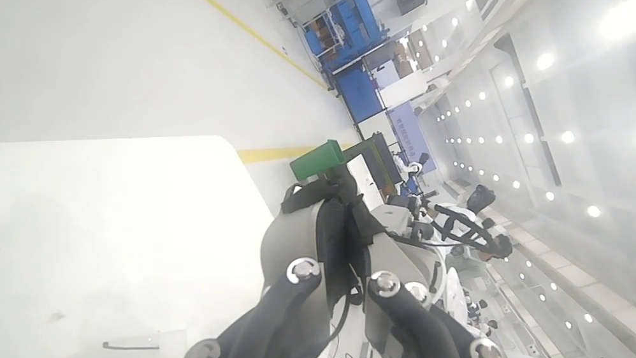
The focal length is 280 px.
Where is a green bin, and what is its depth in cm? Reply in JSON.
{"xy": [329, 154], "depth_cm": 257.6}
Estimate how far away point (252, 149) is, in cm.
221.7
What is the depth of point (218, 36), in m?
2.443
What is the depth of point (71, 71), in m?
1.142
